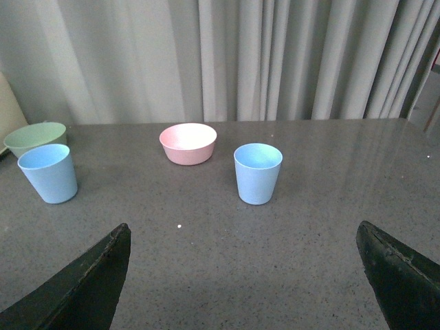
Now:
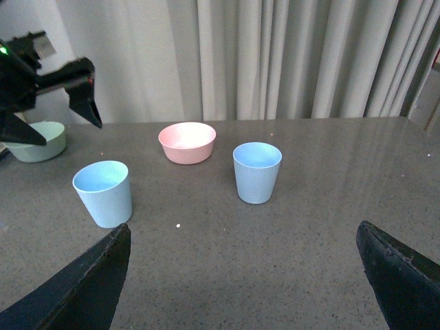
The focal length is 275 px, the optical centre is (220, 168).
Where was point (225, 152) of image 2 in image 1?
[225, 153]
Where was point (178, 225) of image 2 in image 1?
[179, 226]
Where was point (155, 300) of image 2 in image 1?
[156, 300]
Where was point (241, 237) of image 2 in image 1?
[242, 238]
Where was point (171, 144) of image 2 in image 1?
[172, 144]
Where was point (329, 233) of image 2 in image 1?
[329, 234]
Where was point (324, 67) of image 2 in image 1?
[324, 68]
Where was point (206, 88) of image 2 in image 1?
[207, 89]
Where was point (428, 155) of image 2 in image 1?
[428, 156]
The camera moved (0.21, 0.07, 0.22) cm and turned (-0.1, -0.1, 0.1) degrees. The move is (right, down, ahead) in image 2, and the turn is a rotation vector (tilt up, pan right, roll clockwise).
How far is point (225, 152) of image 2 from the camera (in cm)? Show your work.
In image 1: (225, 153)
Lens distortion: small
Corrected for the turn = (225, 153) rotated by (0.1, 0.1, -0.1) degrees = (225, 153)
Shift in y = 153 - 152 = 1 px, too small to triangulate
Estimated depth ≈ 60.6 cm
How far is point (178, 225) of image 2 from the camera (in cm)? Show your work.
In image 1: (179, 226)
Lens distortion: small
Corrected for the turn = (179, 226) rotated by (0.1, 0.1, -0.1) degrees = (180, 226)
Shift in x = 180 - 178 = 2 px, too small to triangulate
Estimated depth ≈ 41.8 cm
